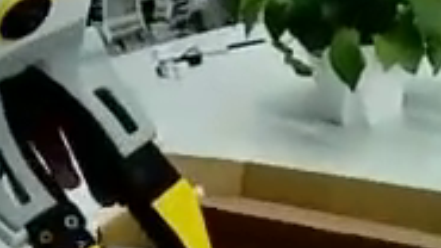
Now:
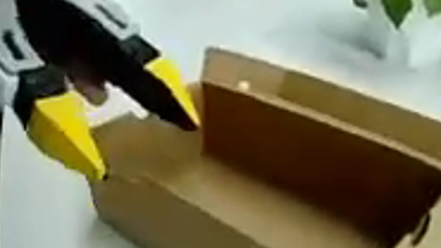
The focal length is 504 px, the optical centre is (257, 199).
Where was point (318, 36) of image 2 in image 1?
[262, 116]
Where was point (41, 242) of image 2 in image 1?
out of view
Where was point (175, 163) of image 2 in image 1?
out of view
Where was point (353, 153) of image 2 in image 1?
out of view
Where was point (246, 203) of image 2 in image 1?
out of view
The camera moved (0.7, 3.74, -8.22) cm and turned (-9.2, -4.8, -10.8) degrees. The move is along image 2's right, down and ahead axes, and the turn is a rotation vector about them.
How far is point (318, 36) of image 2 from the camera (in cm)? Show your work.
Same point in image 1: (262, 116)
Lens distortion: too large to triangulate
Depth ~ 90.0 cm
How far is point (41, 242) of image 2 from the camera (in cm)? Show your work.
Same point in image 1: out of view, so can't triangulate
Depth ~ 45.2 cm
